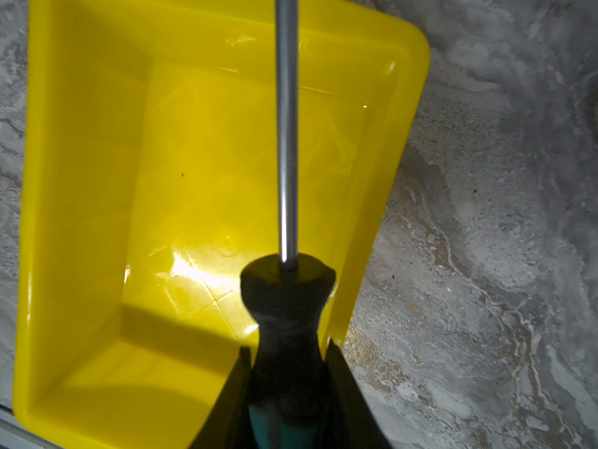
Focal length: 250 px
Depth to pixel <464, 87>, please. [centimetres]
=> I'd estimate 16.3 centimetres.
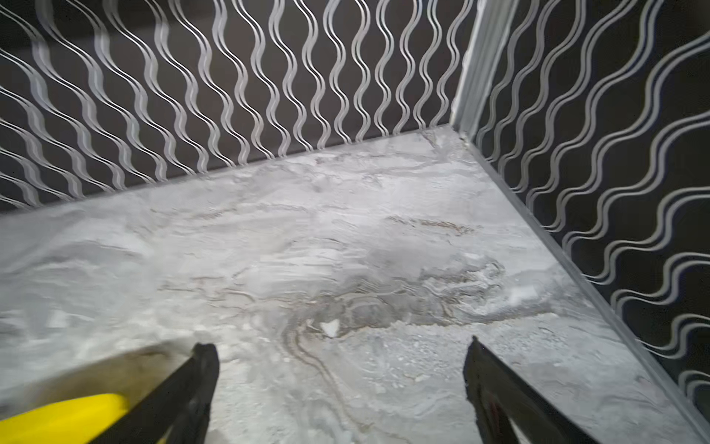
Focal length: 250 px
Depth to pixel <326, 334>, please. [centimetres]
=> I'd estimate 28.3 centimetres.
